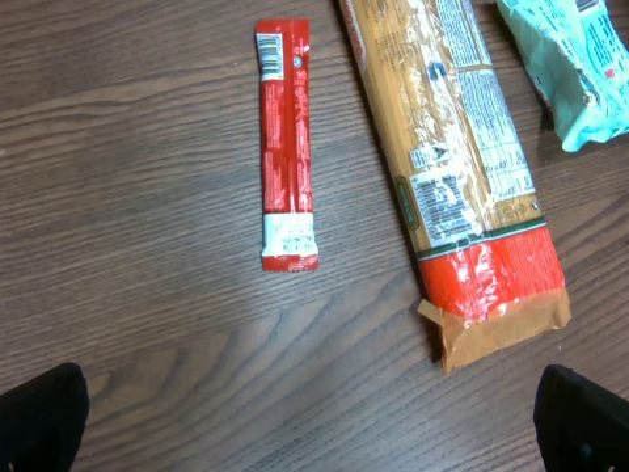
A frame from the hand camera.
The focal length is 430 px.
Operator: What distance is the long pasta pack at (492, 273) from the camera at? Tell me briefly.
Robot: Looks like 245mm.
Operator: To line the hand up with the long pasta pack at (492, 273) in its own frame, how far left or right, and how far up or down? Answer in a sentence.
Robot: The gripper should go 108mm to the right and 54mm down.
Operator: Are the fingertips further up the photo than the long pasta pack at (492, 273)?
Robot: No.
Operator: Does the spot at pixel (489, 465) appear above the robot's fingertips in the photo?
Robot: No.
